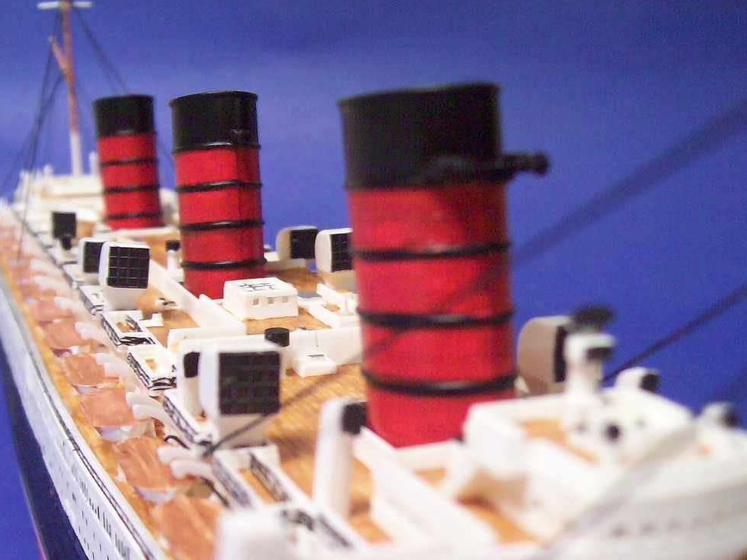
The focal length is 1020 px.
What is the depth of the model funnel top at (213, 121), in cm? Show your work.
Edges: (172, 121), (257, 121)
Actual size ≈ 1.4 cm
Size in pixels = 257 - 172 = 85 px
Distance from the camera = focal length × actual size / size in pixels = 1020 × 1.4 / 85 = 16.8 cm
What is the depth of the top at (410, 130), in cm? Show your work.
Edges: (342, 141), (501, 127)
Actual size ≈ 1.5 cm
Size in pixels = √((501 - 342)² + (141 - 127)²) = 160 px
Distance from the camera = focal length × actual size / size in pixels = 1020 × 1.5 / 160 = 9.6 cm
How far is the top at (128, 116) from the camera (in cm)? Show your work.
Edges: (94, 116), (154, 116)
Actual size ≈ 1.3 cm
Size in pixels = 154 - 94 = 60 px
Distance from the camera = focal length × actual size / size in pixels = 1020 × 1.3 / 60 = 22.1 cm
